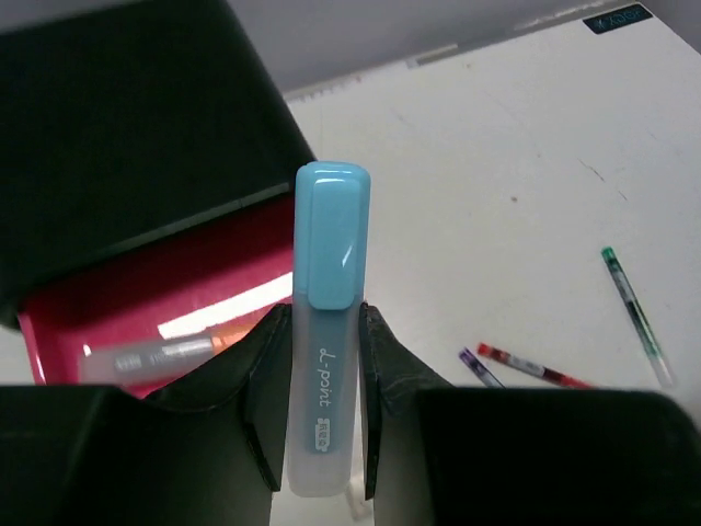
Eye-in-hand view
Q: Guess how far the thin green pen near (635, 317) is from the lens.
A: 41.2 cm.
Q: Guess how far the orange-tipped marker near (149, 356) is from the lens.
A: 23.7 cm.
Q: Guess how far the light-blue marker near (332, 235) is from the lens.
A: 12.7 cm.
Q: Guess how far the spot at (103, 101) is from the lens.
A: 25.5 cm.
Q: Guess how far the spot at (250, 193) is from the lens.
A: 23.4 cm.
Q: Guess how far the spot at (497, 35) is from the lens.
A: 58.6 cm.
